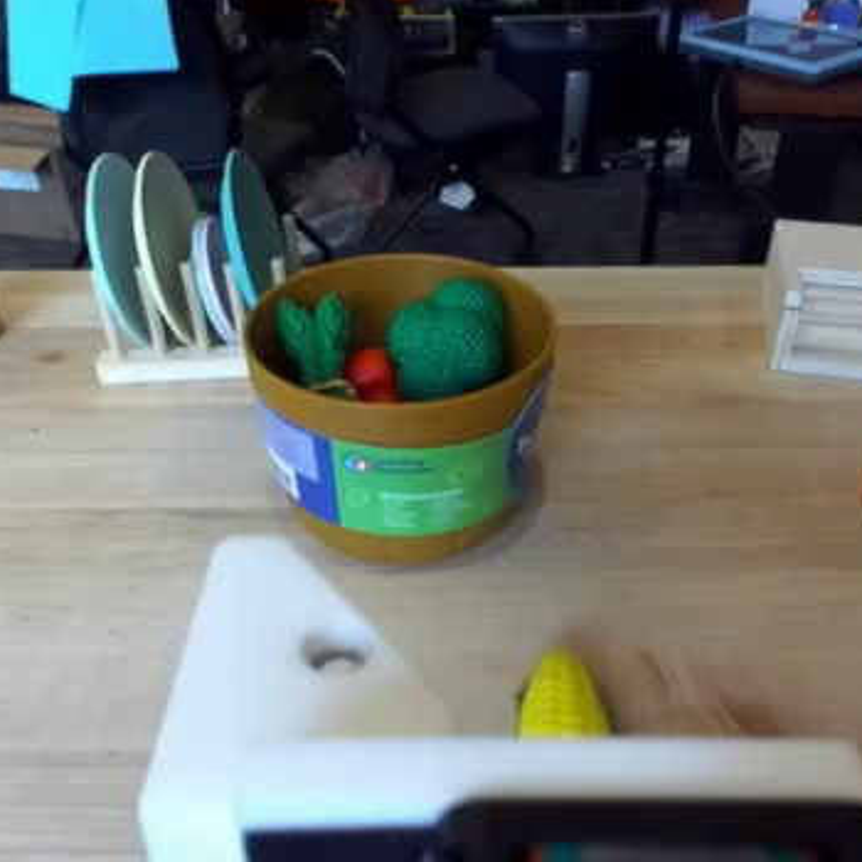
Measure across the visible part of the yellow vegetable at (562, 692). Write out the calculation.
Physical size ≈ 2.8 cm
Endpoints: (521, 694), (598, 691)
Size in the image = √((598 − 521)² + (694 − 691)²) = 77 px
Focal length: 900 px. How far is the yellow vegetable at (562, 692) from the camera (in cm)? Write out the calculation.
Distance from the camera = focal length × physical size / size in the image = 900 × 2.8 / 77 = 32.7 cm
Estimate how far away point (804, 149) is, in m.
1.50
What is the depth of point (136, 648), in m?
0.38
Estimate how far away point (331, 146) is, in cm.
286.4
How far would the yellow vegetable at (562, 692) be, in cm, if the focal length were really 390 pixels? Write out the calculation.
Distance from the camera = focal length × physical size / size in the image = 390 × 2.8 / 77 = 14.2 cm
